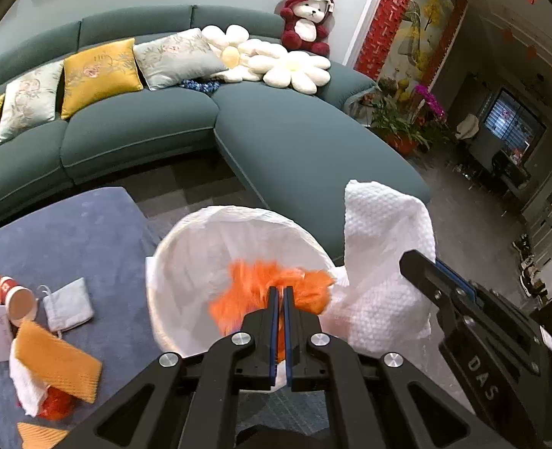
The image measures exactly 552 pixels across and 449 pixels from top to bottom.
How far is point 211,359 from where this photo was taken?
68 millimetres

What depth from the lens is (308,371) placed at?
0.068 metres

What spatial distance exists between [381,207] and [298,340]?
0.346 ft

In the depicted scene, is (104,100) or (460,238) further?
(460,238)

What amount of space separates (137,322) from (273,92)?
1175 mm

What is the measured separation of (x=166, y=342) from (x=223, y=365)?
174mm

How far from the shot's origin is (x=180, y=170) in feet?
3.837

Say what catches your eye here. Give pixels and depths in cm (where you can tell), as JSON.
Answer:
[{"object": "blue rug", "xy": [70, 228]}, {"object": "towel", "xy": [384, 259], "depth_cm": 14.8}, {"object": "orange cloth", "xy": [57, 360]}, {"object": "crumpled orange plastic bag", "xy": [250, 291]}, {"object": "red paper cup", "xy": [15, 301]}, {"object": "small grey pouch", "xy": [68, 305]}]

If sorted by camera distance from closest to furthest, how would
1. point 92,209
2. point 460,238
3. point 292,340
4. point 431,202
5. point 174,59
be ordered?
point 292,340, point 92,209, point 174,59, point 460,238, point 431,202

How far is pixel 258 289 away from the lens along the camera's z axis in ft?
0.472

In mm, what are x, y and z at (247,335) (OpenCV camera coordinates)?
(-11, 42, 82)

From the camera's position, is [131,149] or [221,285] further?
[131,149]

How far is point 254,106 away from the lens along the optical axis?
93.3 cm

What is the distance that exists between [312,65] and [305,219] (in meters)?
1.189

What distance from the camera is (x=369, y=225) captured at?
0.150 m

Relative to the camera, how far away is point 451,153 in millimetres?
3098

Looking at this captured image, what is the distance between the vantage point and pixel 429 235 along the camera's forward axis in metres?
0.128

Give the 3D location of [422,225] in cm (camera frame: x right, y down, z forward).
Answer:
(9.6, 0.0, 13.4)
